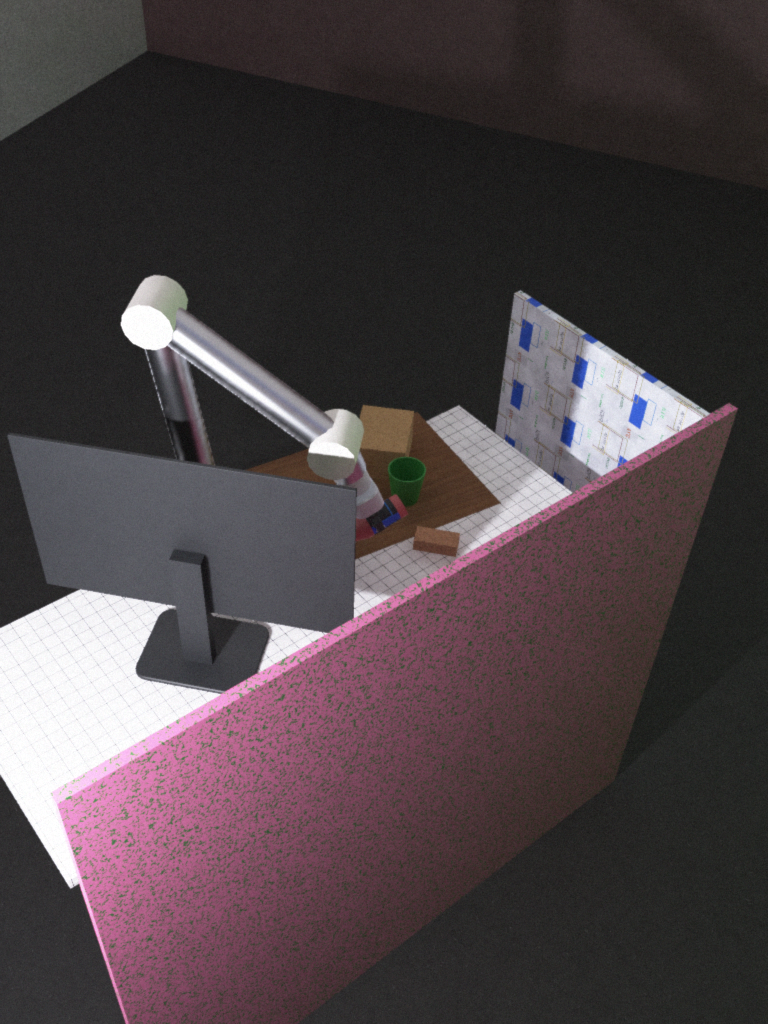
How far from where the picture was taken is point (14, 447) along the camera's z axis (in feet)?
5.756

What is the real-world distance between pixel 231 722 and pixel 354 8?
4.822m

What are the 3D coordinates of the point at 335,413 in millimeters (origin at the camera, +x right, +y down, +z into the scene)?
(-81, -164, 1805)

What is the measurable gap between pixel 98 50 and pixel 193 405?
15.071 ft

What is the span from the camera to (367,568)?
221.3cm

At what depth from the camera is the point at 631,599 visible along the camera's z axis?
2137 millimetres

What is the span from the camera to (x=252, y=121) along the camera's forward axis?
5.455 metres

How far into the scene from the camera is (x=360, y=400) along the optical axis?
3.863m

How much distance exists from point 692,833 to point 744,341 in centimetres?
220.9

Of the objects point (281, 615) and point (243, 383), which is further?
point (281, 615)

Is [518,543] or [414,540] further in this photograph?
[414,540]

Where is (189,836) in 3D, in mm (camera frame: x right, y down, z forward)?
(-282, 470, 1573)

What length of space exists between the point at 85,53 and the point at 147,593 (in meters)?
4.551

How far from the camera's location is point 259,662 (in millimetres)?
2021

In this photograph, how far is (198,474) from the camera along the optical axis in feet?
5.624

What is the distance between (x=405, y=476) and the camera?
2.365 meters

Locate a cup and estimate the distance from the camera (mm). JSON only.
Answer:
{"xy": [406, 479], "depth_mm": 2369}

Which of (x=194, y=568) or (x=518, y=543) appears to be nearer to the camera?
(x=518, y=543)
